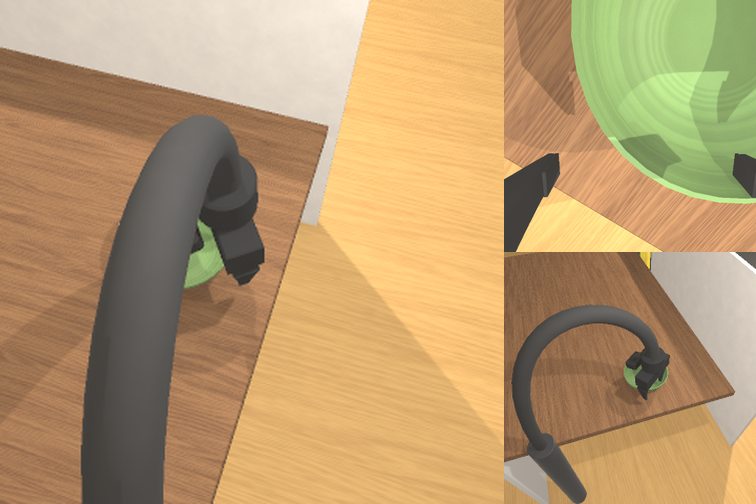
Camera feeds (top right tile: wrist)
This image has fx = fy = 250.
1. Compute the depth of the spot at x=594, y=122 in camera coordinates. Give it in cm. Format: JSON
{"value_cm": 17.4}
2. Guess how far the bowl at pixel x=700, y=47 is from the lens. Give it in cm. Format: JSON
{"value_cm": 15.7}
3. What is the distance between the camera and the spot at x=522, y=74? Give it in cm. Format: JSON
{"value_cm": 16.0}
